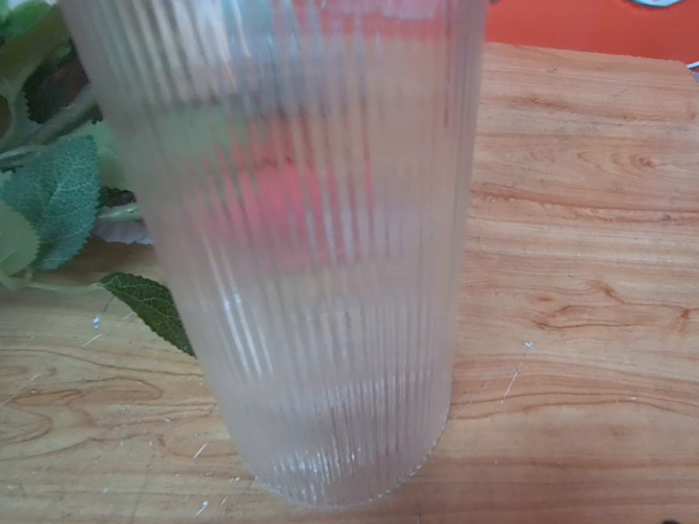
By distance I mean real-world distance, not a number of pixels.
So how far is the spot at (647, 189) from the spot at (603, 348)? Approx. 13.1 cm
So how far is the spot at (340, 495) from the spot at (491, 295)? Approx. 11.3 cm
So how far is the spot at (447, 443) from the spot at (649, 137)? Approx. 27.1 cm
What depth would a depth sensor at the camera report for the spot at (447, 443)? Approx. 17.0 cm
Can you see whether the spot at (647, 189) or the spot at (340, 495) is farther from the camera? The spot at (647, 189)
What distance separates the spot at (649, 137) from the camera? Approx. 29.9 cm
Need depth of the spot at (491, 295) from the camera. Approx. 21.6 cm
